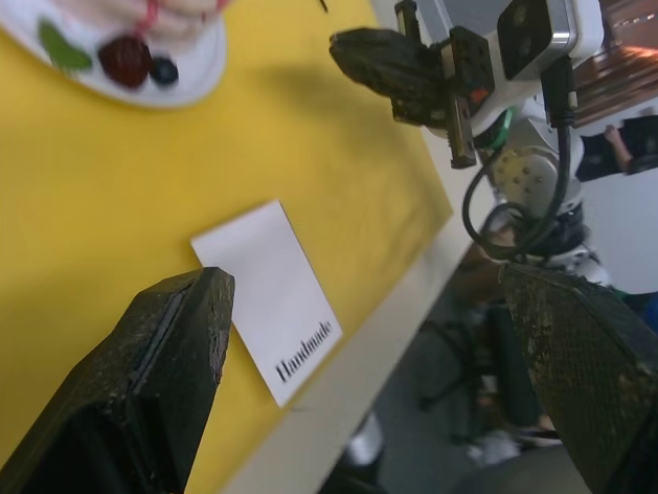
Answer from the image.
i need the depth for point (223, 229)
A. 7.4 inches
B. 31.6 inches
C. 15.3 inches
A
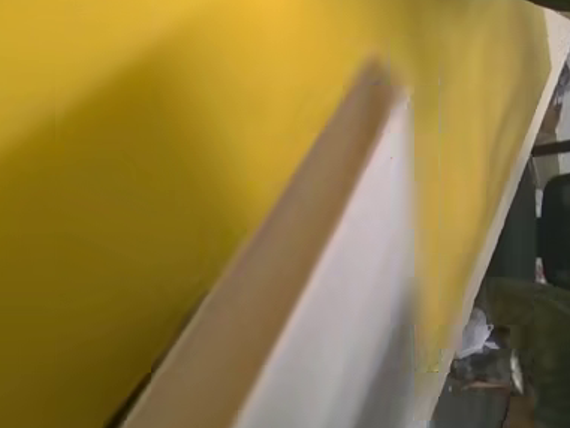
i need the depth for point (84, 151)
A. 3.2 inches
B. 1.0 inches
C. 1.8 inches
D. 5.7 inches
A
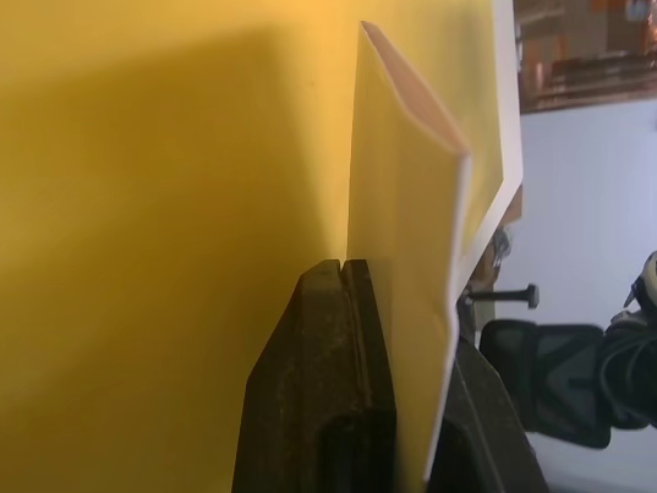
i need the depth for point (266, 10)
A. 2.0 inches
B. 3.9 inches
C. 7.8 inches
B
